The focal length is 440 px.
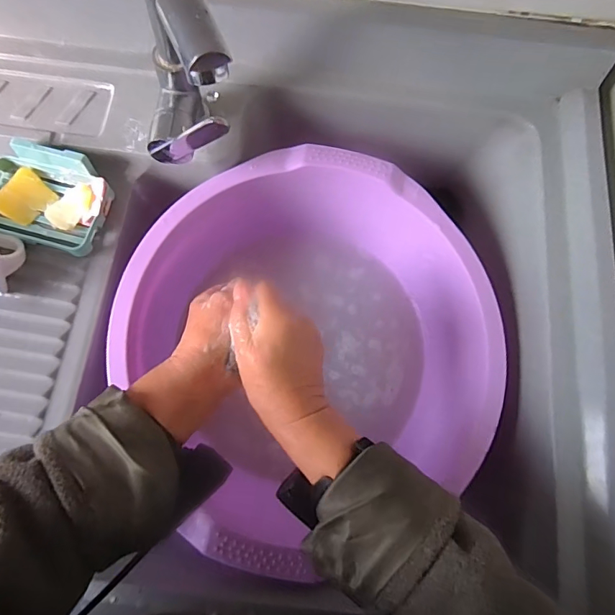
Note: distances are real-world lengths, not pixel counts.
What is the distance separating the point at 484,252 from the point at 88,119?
0.543 m

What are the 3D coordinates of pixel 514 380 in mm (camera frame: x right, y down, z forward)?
(238, 82, 546)

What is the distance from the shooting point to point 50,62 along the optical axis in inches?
19.61

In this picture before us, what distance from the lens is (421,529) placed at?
0.316m

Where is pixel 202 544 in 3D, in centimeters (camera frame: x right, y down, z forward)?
(-9.7, 21.1, 41.9)

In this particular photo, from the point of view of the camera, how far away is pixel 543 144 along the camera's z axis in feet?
1.803

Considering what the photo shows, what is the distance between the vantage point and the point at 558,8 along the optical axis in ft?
1.658

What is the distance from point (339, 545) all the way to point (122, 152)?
0.445 meters

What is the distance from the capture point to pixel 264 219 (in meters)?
0.601

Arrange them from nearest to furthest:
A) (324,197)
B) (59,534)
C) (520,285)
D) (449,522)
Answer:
(59,534), (449,522), (520,285), (324,197)

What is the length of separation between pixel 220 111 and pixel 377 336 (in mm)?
363

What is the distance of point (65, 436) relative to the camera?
314mm

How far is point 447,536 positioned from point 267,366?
16.6 centimetres

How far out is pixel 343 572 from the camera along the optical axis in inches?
13.02

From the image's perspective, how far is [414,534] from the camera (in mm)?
315

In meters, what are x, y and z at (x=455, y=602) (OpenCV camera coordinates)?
(0.088, 0.177, 0.297)

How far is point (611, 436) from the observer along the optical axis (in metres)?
0.482

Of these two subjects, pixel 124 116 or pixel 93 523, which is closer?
pixel 93 523

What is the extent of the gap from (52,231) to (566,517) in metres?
0.602

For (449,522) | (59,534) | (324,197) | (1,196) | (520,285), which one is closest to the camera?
(59,534)

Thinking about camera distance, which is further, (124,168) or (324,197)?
(324,197)

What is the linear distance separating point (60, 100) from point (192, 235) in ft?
0.744
